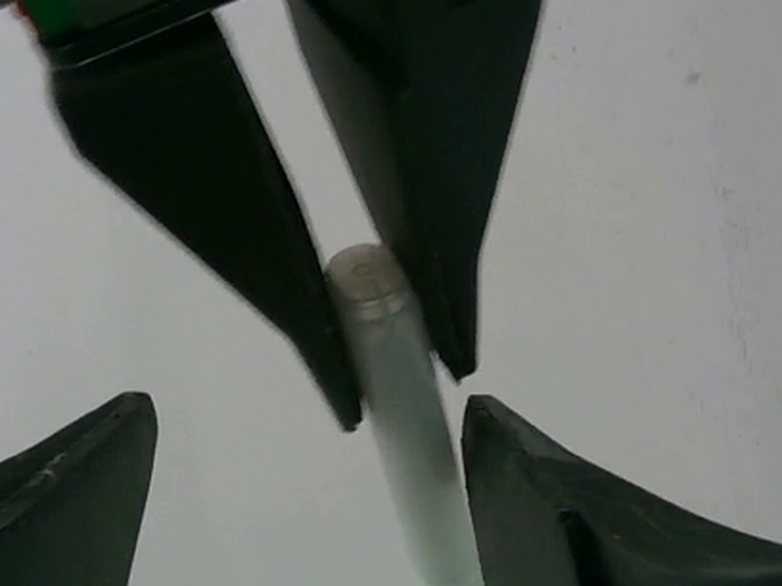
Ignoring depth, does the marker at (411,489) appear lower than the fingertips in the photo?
yes
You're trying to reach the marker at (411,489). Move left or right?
right
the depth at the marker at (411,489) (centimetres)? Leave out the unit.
14.1
